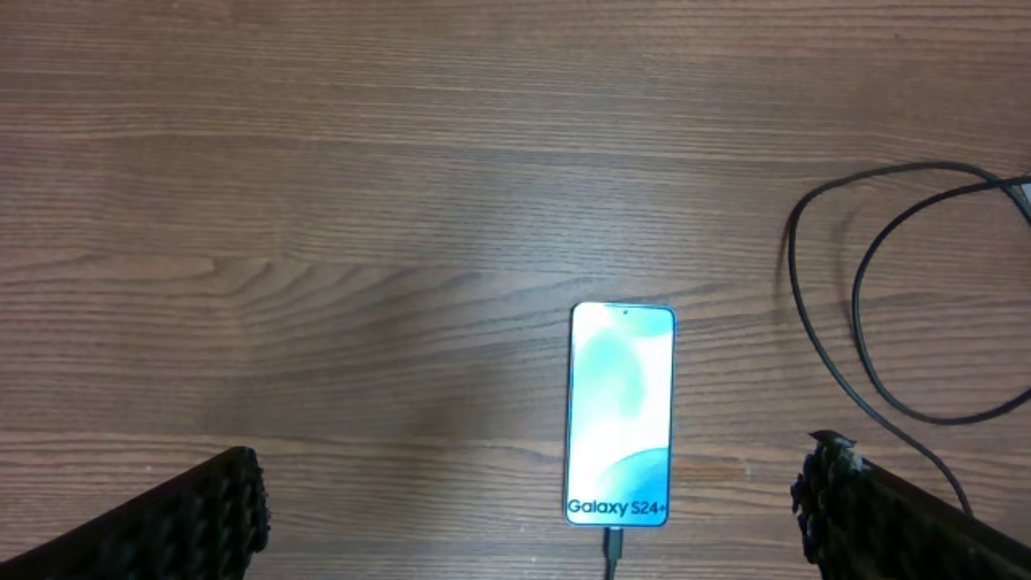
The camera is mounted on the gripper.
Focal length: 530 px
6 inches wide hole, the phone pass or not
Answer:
Yes
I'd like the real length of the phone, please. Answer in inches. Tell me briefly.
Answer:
Maybe 6.2 inches.
